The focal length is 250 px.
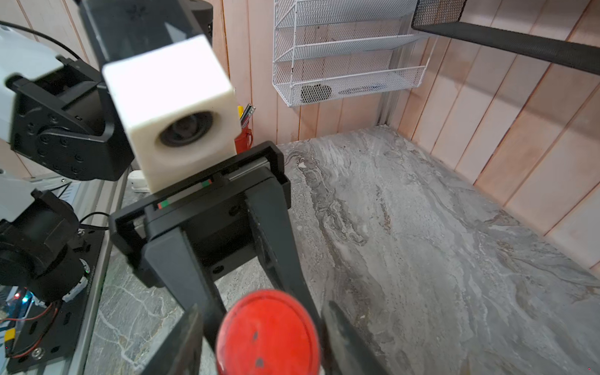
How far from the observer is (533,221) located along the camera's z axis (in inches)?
20.77

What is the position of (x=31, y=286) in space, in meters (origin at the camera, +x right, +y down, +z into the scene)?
(-0.336, 0.117, 0.271)

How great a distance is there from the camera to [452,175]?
60.2 centimetres

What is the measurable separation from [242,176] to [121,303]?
1.100 ft

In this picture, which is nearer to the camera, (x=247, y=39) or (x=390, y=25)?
(x=247, y=39)

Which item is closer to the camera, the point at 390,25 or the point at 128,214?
the point at 128,214

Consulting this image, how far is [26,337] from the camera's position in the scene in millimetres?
279

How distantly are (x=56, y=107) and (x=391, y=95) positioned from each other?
0.761 meters

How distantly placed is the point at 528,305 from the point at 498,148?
0.285 meters

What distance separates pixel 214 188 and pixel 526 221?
600mm

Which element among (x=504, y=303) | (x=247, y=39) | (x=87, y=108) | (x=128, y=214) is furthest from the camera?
(x=247, y=39)

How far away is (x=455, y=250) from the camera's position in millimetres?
450

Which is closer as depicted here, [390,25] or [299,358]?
[299,358]

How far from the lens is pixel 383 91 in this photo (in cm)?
60.1

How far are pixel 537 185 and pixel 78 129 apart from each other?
68.0 centimetres

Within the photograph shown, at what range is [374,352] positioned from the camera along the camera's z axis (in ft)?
1.076

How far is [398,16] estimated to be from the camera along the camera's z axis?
577 mm

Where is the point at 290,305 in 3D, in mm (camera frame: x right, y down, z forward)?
(-4, 36, 83)

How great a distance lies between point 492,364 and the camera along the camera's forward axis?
1.098ft

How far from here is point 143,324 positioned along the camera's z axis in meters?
0.316

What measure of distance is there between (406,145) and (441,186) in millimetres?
154

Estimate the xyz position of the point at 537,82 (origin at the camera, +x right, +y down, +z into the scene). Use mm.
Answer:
(402, -170, 483)

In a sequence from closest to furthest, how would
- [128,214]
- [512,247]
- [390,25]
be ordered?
[128,214]
[512,247]
[390,25]
